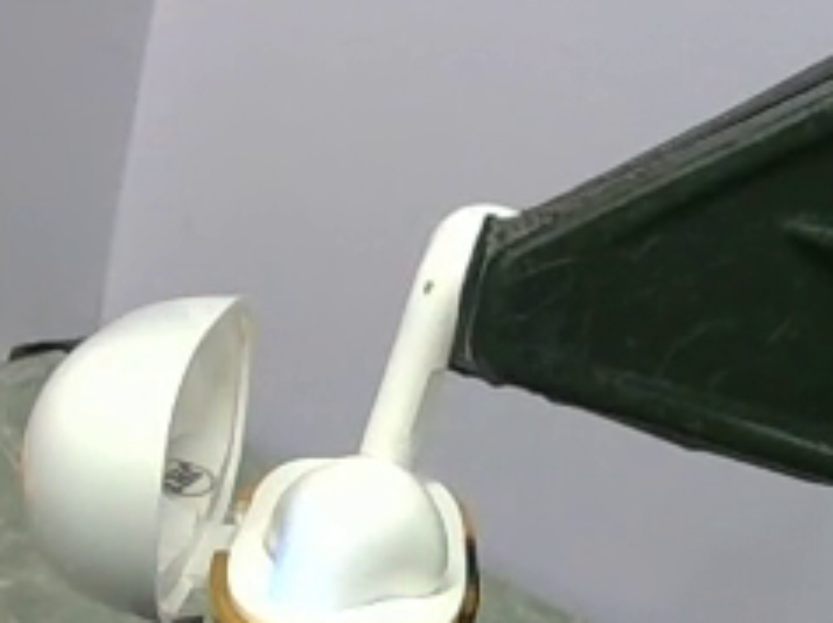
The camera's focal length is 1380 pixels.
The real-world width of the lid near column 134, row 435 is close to 0.9 inches.
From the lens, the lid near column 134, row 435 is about 5.0 inches away.
